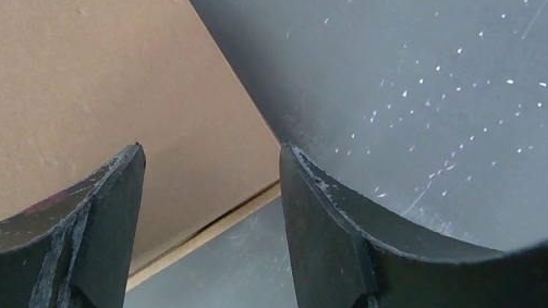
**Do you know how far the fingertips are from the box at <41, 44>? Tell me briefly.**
Looks like 104 mm.

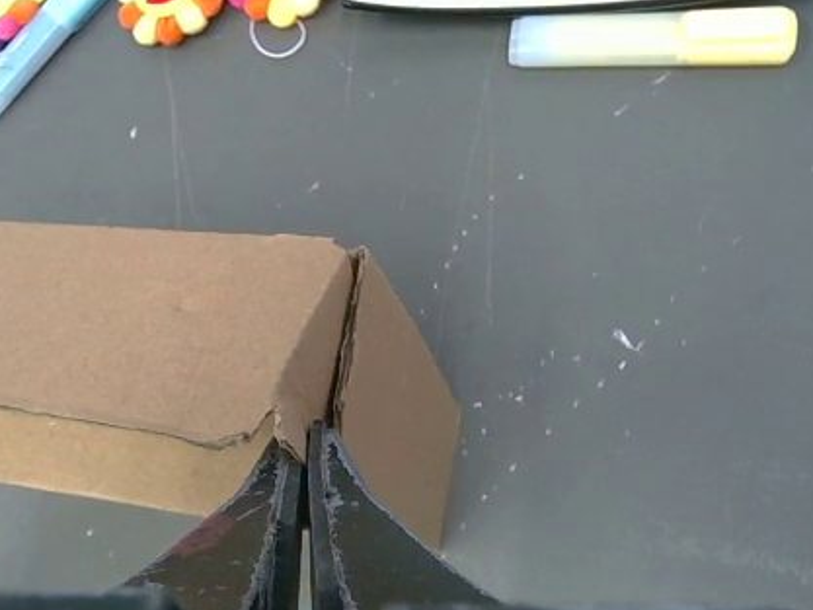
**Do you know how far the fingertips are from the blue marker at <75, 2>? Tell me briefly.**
Looks like 379 mm.

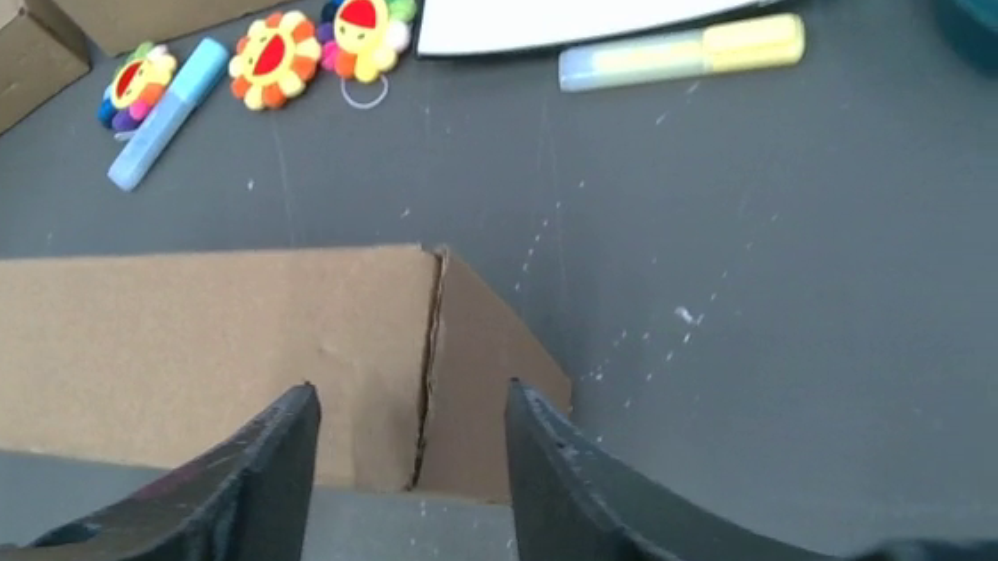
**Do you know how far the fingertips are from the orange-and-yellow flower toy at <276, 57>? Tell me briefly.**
Looks like 352 mm.

